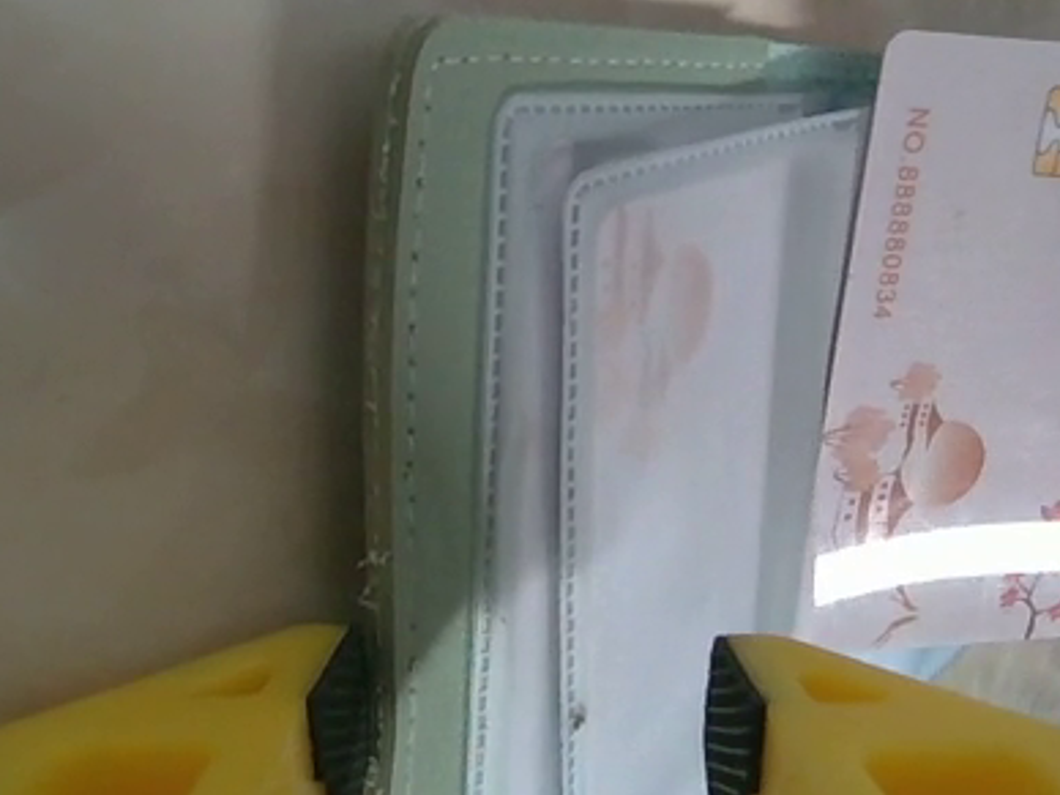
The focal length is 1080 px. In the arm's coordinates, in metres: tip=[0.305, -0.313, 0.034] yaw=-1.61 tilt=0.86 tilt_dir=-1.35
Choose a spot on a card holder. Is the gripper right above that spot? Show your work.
Card holder: at (708, 247)
Going straight down, the gripper lands at: (478, 649)
Offset right in the picture ≈ 0.036 m
Offset up in the picture ≈ 0.032 m
Picture right, in the arm's axes = (cos(yaw), sin(yaw)) = (cos(-1.61), sin(-1.61)) = (-0.039, -0.999)
Picture up, in the arm's axes = (-sin(yaw), cos(yaw)) = (0.999, -0.039)
Move = offset right × picture right + offset up × picture up = 0.036 × (-0.039, -0.999) + 0.032 × (0.999, -0.039) = (0.031, -0.037) m
Goal = tip + move = (0.305, -0.313) + (0.031, -0.037) = (0.336, -0.350) m
Distance to move = √(0.031² + (-0.037)²) = 0.048 m
Lined up (within 0.02 m)? 0.048 ≥ 0.02, so no
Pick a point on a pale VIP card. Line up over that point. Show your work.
Pale VIP card: at (1050, 198)
Going straight down, the gripper lands at: (478, 649)
Offset right in the picture ≈ 0.084 m
Offset up in the picture ≈ 0.034 m
Picture right, in the arm's axes = (cos(yaw), sin(yaw)) = (cos(-1.61), sin(-1.61)) = (-0.039, -0.999)
Picture up, in the arm's axes = (-sin(yaw), cos(yaw)) = (0.999, -0.039)
Move = offset right × picture right + offset up × picture up = 0.084 × (-0.039, -0.999) + 0.034 × (0.999, -0.039) = (0.031, -0.085) m
Goal = tip + move = (0.305, -0.313) + (0.031, -0.085) = (0.336, -0.398) m
Distance to move = √(0.031² + (-0.085)²) = 0.090 m
Lined up already (within 0.02 m)? 0.090 ≥ 0.02, so no
